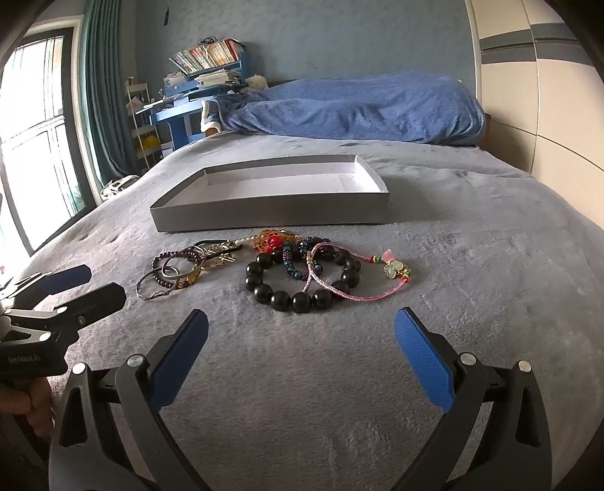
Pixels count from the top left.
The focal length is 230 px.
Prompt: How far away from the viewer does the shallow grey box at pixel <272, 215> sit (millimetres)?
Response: 251 millimetres or so.

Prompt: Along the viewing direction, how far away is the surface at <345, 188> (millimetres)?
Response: Estimated at 343 millimetres.

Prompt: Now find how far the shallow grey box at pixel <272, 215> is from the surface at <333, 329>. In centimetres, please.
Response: My estimate is 14.9 centimetres.

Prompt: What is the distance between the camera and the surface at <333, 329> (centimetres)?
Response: Maybe 14.1 centimetres.

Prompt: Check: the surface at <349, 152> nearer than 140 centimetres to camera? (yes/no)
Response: yes

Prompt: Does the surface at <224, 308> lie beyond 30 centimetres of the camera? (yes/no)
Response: no

